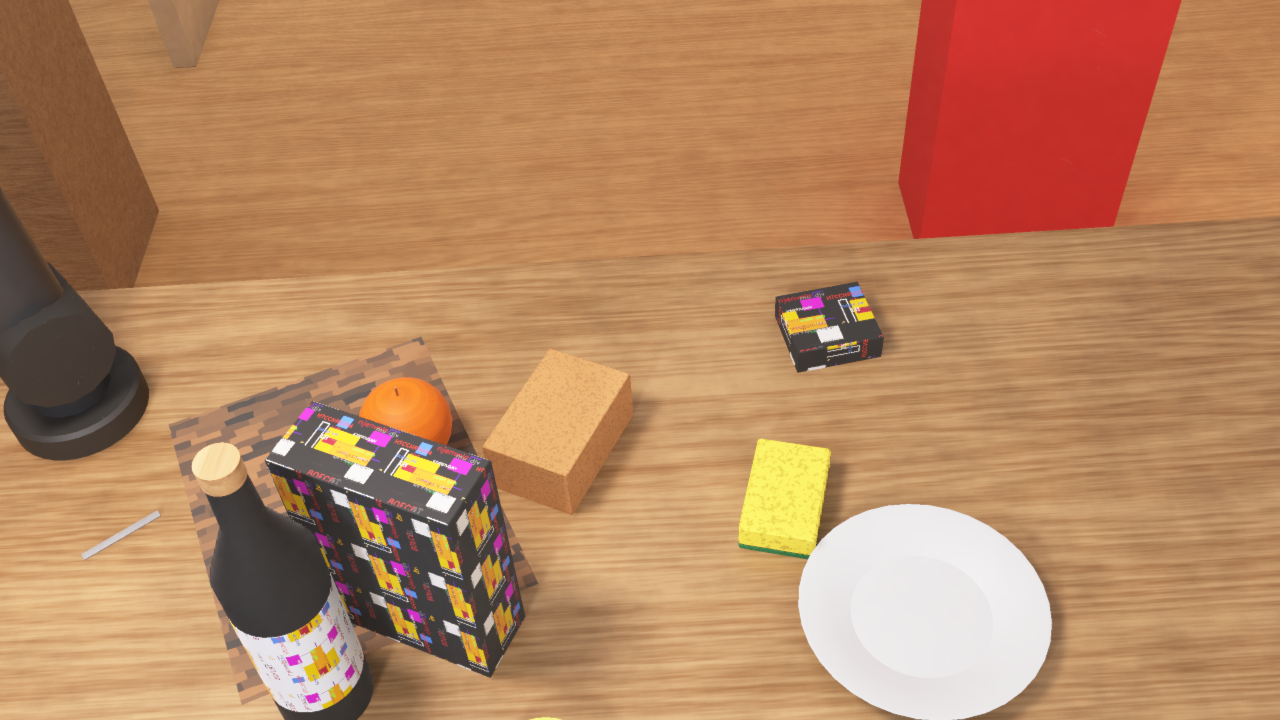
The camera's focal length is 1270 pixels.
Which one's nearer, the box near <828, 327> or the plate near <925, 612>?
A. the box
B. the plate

B

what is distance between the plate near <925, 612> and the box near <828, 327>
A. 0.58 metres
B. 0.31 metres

B

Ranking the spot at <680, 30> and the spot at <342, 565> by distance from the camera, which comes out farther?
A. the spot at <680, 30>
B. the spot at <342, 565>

A

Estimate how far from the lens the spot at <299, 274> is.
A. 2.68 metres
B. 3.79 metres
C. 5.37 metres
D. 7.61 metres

A

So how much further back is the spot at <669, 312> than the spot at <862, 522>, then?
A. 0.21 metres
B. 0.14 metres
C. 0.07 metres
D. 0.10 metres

A

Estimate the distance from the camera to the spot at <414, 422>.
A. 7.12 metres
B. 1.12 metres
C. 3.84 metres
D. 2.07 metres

B

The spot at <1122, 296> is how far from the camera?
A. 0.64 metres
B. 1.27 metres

B

